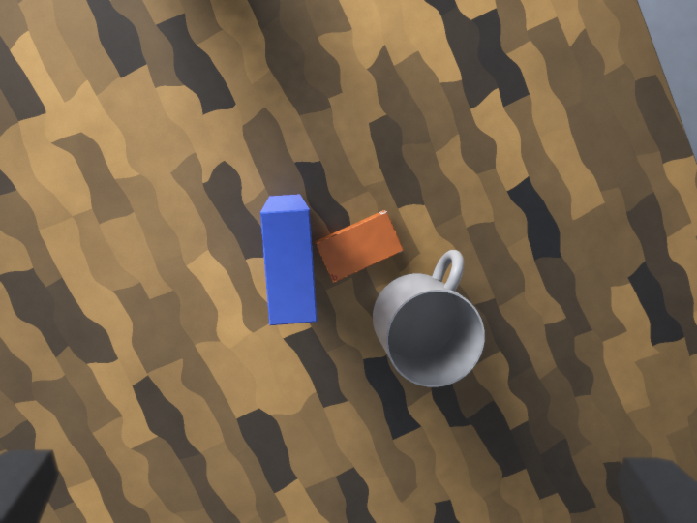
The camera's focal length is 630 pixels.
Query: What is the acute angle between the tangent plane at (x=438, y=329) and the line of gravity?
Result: 90 degrees
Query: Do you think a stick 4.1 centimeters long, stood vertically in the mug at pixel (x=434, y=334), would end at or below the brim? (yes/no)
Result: yes
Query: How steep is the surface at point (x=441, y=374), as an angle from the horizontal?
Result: 90 degrees
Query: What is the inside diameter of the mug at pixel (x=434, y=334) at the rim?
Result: 7.9 centimeters
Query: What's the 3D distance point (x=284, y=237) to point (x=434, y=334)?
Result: 28.2 centimeters
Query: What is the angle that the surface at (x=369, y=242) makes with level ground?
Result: 0 degrees
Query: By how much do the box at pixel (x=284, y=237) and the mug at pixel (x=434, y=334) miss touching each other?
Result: 7.4 centimeters
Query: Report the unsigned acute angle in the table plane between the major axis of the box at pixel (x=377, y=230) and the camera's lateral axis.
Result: 24 degrees
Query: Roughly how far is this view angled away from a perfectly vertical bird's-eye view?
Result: 10 degrees
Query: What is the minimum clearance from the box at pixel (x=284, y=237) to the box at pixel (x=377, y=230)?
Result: 1.0 centimeters
